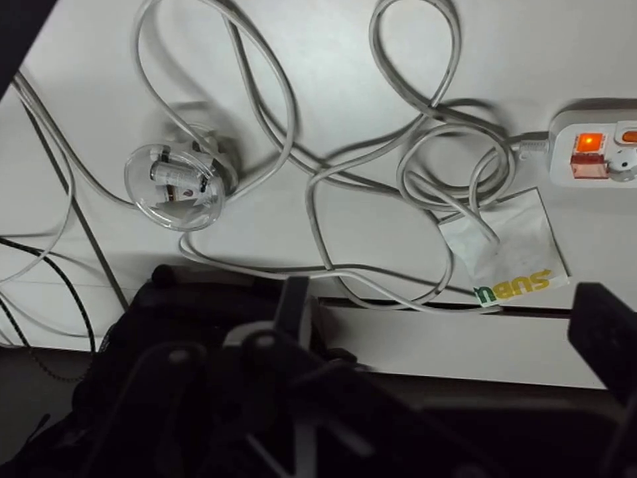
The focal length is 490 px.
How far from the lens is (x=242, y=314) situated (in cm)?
70.7

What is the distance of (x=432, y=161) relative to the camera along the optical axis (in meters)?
0.571

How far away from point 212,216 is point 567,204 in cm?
43.4

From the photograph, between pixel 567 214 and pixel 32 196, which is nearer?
pixel 567 214

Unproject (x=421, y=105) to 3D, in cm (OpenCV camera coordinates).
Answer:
(11.0, -14.4, 51.8)

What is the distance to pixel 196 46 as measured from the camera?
0.547 meters

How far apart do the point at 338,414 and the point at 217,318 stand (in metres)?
0.647

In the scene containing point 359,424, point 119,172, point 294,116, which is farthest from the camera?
point 119,172

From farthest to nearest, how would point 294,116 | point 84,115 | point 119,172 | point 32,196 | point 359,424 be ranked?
point 32,196
point 119,172
point 84,115
point 294,116
point 359,424

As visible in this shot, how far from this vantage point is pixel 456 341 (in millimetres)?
751

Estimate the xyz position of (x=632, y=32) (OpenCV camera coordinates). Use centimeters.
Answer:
(29.9, -19.7, 44.6)

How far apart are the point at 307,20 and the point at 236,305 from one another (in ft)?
1.303

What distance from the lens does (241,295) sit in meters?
0.726

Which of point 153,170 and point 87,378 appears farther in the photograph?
point 87,378

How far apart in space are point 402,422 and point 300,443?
27mm

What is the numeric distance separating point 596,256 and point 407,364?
34.9cm

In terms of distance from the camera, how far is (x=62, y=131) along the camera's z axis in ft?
2.143

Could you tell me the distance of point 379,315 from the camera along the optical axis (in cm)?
74.9

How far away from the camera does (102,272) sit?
2.661ft

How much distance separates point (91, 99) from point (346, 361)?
529 mm

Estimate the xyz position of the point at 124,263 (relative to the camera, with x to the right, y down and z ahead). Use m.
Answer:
(-0.303, 0.038, 0.788)

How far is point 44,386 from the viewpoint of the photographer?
96.0cm

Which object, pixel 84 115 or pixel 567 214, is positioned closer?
pixel 567 214
